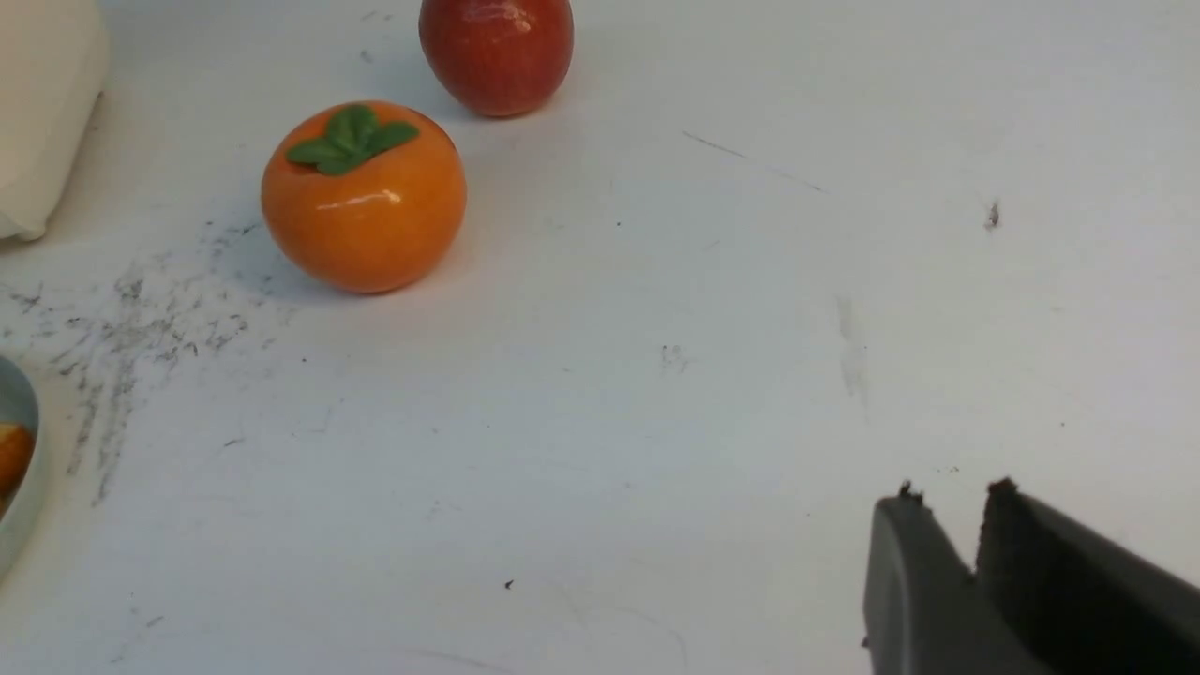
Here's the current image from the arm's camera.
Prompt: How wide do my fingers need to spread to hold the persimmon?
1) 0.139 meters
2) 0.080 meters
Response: 2

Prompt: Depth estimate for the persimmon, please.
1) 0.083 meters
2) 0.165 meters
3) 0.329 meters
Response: 3

